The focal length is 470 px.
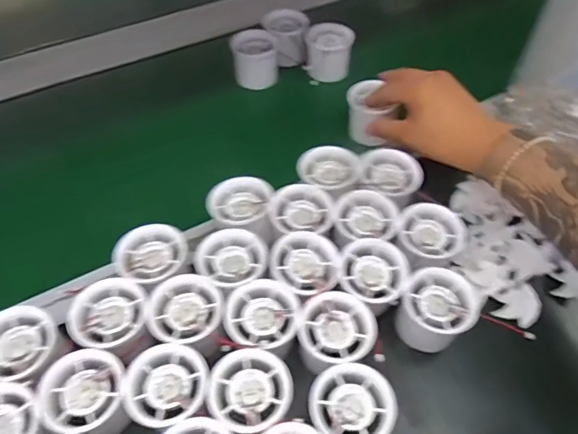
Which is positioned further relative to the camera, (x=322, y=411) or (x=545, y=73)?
(x=545, y=73)

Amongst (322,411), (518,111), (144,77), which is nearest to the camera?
(322,411)

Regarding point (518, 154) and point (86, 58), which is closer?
point (518, 154)

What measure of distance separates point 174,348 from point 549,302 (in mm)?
346

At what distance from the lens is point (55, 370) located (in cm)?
34.2

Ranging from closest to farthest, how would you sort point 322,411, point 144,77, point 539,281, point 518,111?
point 322,411, point 539,281, point 518,111, point 144,77

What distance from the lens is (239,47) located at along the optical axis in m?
0.58

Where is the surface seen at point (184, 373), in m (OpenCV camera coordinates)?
(-0.077, 0.115, 0.349)

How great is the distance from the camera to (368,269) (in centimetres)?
39.6

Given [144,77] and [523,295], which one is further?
[144,77]

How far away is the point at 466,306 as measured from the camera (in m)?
0.38

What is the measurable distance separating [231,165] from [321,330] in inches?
19.24

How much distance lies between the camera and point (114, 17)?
90.45 inches

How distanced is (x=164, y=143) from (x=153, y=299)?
46.0 cm

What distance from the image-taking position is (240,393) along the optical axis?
340 millimetres

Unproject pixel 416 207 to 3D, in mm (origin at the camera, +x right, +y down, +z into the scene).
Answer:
(117, -9, 430)

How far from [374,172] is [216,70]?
421 mm

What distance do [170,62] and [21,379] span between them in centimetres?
55.7

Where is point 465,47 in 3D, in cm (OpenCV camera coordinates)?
(69.1, -66.4, 184.2)

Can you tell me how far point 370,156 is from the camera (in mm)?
459

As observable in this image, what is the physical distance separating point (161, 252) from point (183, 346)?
9.1 cm

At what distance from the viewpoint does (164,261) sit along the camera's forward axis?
0.40 meters

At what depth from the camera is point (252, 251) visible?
40.2 centimetres
